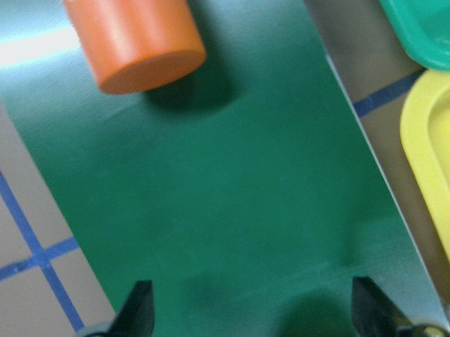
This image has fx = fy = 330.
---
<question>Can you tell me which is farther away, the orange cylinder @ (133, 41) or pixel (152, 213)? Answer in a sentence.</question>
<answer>Between the orange cylinder @ (133, 41) and pixel (152, 213), the more distant from the lens is pixel (152, 213).</answer>
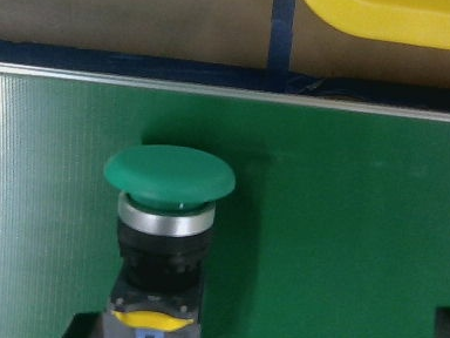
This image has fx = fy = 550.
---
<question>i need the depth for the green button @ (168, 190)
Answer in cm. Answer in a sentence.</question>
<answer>Seen from the camera, the green button @ (168, 190) lies at a depth of 15.9 cm.</answer>
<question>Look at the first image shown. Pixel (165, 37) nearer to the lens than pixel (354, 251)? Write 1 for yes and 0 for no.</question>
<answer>1</answer>
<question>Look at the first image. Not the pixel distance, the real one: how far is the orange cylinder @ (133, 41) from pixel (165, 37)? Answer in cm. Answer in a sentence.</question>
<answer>The vector from the orange cylinder @ (133, 41) to pixel (165, 37) has a length of 1.1 cm.</answer>
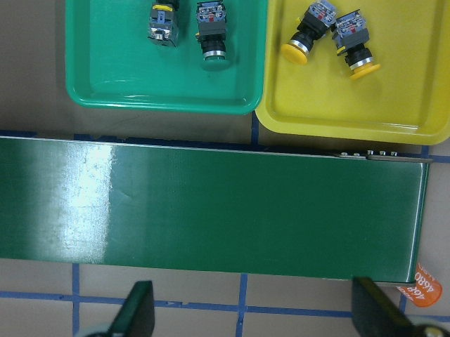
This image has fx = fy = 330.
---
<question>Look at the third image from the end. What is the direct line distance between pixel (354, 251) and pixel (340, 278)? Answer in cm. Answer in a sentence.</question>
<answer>A straight line from pixel (354, 251) to pixel (340, 278) would be 1.5 cm long.</answer>
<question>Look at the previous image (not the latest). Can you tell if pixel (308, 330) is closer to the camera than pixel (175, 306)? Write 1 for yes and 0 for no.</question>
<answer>0</answer>
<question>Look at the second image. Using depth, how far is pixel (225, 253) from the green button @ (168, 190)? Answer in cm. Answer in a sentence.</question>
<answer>The direct distance between pixel (225, 253) and the green button @ (168, 190) works out to 4.1 cm.</answer>
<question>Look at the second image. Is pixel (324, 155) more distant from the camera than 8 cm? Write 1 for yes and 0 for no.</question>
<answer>1</answer>
